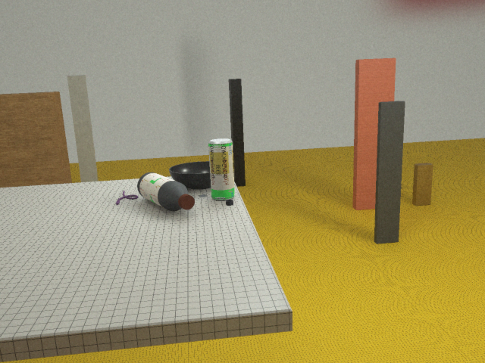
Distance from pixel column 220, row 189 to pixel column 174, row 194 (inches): 4.9
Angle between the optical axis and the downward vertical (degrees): 76
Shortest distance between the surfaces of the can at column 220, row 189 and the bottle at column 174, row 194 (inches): 2.7
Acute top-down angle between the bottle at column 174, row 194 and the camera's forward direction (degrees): 34
